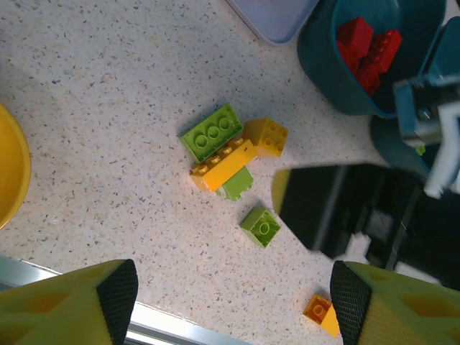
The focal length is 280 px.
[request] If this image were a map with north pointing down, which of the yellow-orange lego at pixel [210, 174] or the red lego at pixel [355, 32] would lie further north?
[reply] The yellow-orange lego.
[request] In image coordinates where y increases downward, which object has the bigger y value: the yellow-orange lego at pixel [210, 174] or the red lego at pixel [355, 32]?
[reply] The yellow-orange lego.
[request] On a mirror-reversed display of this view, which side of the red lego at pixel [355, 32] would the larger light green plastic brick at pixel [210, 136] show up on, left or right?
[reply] Right.
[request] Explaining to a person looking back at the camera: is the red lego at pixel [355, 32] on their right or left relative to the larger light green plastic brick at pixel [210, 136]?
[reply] Left.
